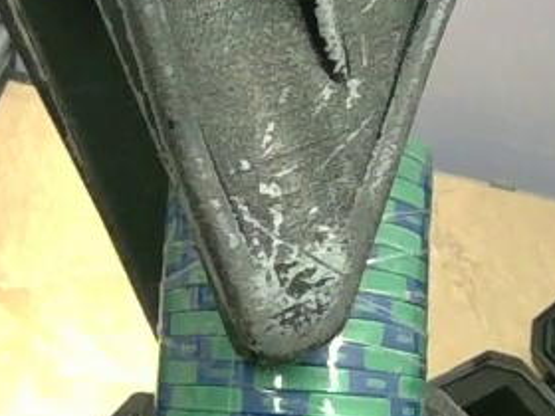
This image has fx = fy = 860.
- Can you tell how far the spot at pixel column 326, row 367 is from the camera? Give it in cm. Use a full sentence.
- From the viewpoint of this photo, the spot at pixel column 326, row 367 is 10.9 centimeters away.
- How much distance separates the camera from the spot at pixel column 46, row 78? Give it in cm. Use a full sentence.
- Relative to the camera, the spot at pixel column 46, row 78 sits at a depth of 14.7 centimeters.
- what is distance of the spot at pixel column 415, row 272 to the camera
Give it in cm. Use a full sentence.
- The distance between the camera and the spot at pixel column 415, row 272 comes out to 12.1 centimeters.
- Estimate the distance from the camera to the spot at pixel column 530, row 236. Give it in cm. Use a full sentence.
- The z-distance from the camera to the spot at pixel column 530, row 236 is 56.1 centimeters.
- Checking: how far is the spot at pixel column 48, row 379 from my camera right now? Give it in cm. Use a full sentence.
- Seen from the camera, the spot at pixel column 48, row 379 lies at a depth of 39.7 centimeters.
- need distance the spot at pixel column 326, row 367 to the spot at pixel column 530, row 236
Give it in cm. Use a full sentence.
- The Euclidean distance from the spot at pixel column 326, row 367 to the spot at pixel column 530, row 236 measures 48.0 centimeters.
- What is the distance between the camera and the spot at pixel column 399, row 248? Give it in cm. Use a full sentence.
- Measured from the camera, the spot at pixel column 399, row 248 is 11.9 centimeters away.
